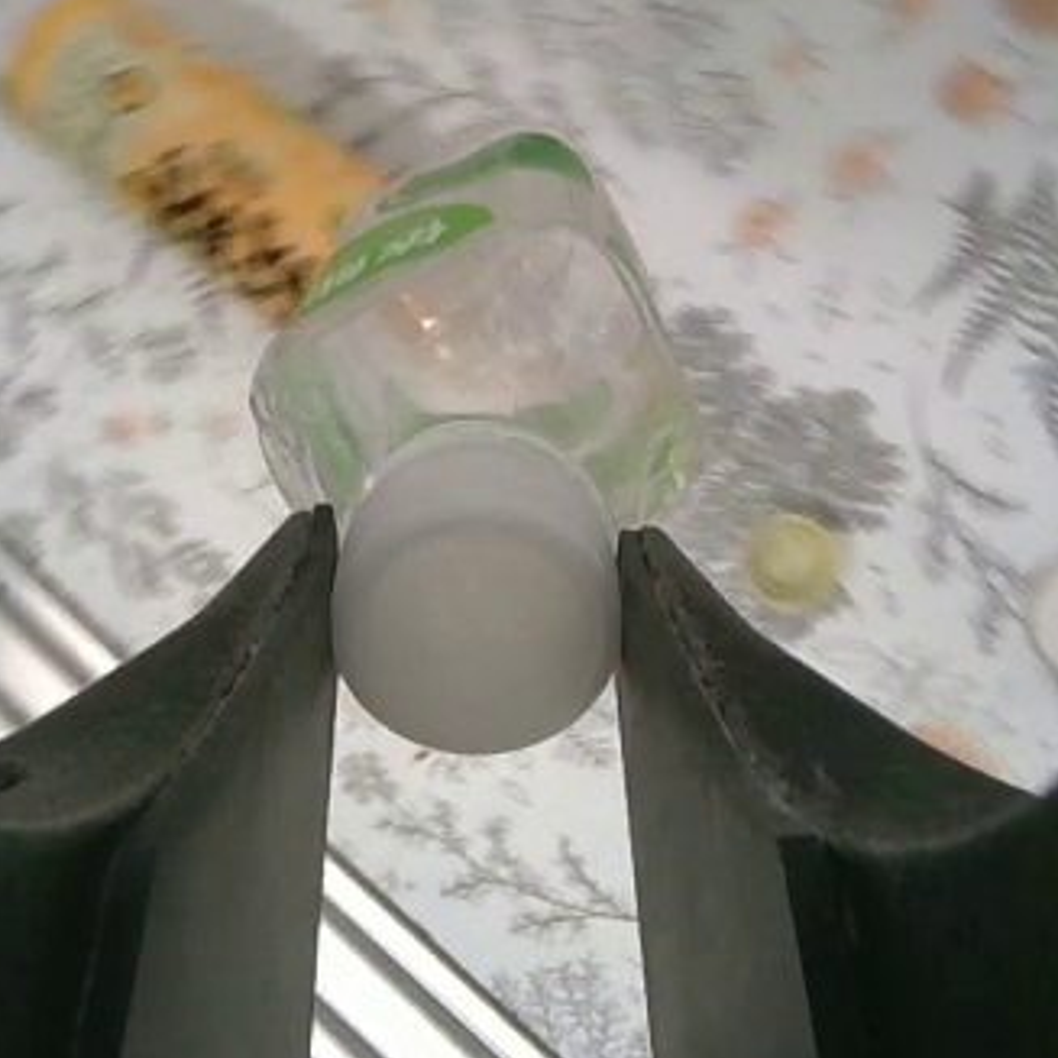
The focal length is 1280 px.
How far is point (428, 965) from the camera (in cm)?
43.5
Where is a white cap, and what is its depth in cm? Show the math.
Position in the image: (470, 629)
Endpoints: (475, 425), (475, 752)
Apparent span = 752 - 425 = 327 px
True span ≈ 3.6 cm
Depth = focal length × true span / apparent span = 1280 × 3.6 / 327 = 14.1 cm
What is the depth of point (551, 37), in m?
0.438
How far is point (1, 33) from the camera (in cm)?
49.0
